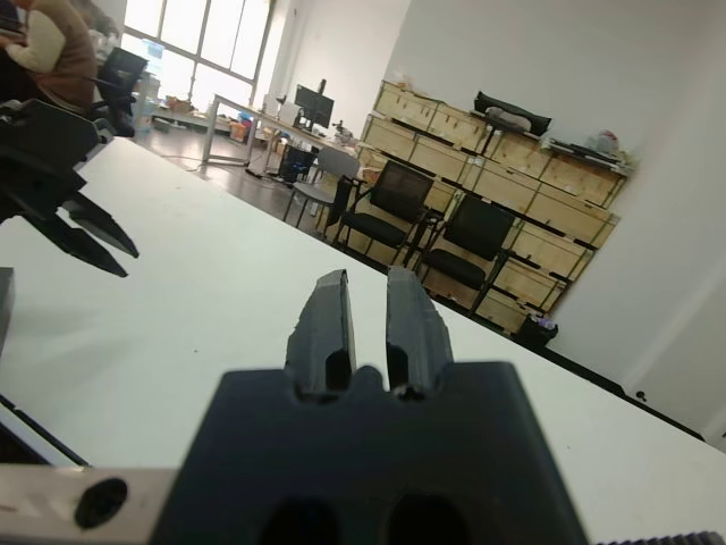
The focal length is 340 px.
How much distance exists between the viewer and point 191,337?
314 millimetres

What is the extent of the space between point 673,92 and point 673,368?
2.123m

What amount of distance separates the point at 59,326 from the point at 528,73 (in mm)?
3555

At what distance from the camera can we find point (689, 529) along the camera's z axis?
1.141 feet

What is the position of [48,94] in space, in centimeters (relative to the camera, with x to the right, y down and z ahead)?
(-173.4, -104.1, 170.9)

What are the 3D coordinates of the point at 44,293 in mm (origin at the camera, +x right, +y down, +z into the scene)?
(-290, 2, 290)

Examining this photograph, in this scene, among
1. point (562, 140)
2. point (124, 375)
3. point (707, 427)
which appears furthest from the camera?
point (562, 140)

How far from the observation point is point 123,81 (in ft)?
7.160

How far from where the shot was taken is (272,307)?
412 mm

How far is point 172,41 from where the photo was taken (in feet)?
11.808

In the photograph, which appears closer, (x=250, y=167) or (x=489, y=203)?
(x=489, y=203)

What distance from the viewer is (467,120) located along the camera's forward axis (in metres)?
2.961

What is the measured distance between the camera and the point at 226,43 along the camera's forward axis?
4.082 m

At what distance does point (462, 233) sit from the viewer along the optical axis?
9.065 feet

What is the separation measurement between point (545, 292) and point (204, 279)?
294.3cm

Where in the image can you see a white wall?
(613,67)

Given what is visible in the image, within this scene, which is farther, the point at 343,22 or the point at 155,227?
the point at 343,22

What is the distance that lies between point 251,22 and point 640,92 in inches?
172.32
